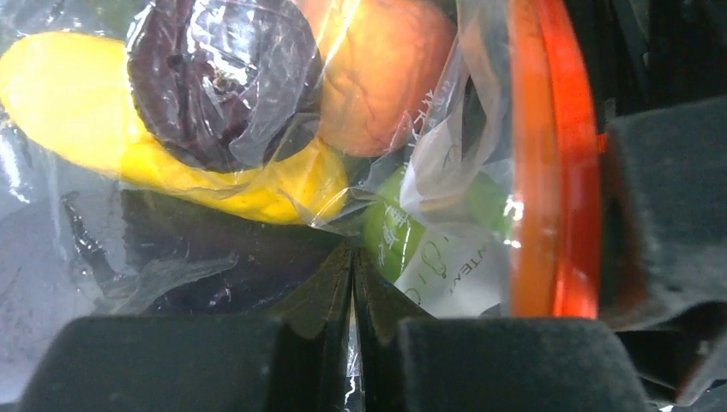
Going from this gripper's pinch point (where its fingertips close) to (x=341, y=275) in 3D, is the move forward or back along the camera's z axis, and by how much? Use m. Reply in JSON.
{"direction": "back", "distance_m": 0.039}

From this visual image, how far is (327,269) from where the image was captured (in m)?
0.113

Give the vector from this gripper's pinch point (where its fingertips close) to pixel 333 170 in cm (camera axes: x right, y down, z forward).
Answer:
(-0.7, -3.3, -0.2)

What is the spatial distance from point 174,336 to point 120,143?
116mm

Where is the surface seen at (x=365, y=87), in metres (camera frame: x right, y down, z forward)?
(0.003, -0.042, 0.127)

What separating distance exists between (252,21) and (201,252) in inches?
4.10

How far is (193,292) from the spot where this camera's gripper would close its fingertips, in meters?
0.079

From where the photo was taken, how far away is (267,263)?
0.565 ft

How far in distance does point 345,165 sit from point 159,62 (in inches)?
2.81

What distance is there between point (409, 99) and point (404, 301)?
2.91 inches

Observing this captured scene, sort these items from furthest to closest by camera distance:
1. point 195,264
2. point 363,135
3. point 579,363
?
1. point 195,264
2. point 363,135
3. point 579,363

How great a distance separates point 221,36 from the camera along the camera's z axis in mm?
108

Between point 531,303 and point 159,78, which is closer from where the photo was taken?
point 531,303

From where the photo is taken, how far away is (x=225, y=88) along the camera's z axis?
4.34 inches

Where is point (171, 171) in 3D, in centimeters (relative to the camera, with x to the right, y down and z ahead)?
(-6.4, -1.3, 12.7)

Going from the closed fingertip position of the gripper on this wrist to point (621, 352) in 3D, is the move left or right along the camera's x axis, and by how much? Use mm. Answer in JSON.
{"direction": "right", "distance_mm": 25}

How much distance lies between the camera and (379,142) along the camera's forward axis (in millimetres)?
140

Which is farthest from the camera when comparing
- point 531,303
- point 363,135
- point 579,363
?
point 363,135

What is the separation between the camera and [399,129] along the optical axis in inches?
5.39

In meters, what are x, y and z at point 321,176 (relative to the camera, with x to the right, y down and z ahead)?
(-0.014, -0.013, 0.147)

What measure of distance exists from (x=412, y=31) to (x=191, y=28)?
0.226ft

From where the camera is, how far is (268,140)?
0.118 meters

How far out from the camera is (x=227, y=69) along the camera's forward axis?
4.31 inches

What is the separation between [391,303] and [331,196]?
0.073m

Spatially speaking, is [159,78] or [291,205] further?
[291,205]

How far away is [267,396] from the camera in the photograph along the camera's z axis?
0.112ft
